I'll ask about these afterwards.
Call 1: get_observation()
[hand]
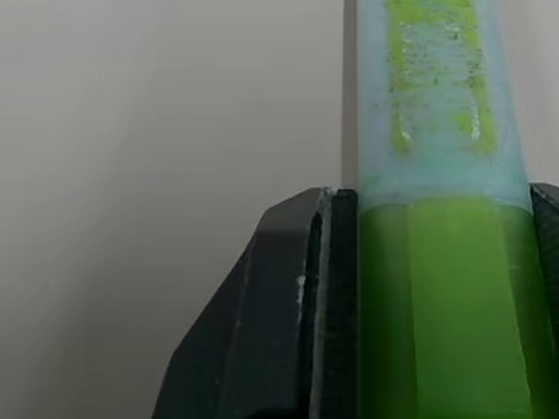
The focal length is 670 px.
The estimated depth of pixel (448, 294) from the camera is 7.7 cm.
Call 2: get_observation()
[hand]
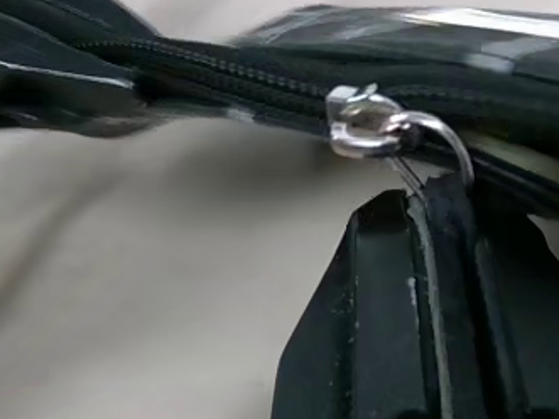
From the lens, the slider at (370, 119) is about 8.2 cm away.
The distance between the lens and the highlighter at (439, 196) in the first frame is 8.4 cm.
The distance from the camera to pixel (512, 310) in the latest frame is 6.4 cm.
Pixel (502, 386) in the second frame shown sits 6.0 cm from the camera.
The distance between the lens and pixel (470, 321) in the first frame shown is 7.5 cm.
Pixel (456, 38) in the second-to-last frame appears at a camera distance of 10.2 cm.
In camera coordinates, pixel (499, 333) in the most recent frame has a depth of 6.3 cm.
